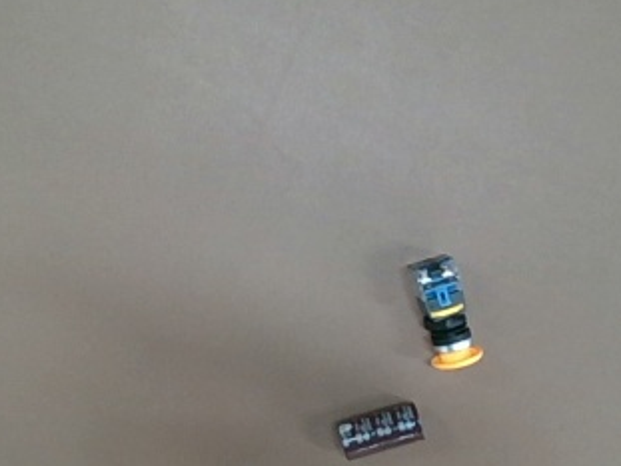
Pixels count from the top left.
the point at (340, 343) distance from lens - 59.4 cm
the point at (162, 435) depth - 59.7 cm
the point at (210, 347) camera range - 59.3 cm
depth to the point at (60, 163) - 58.3 cm
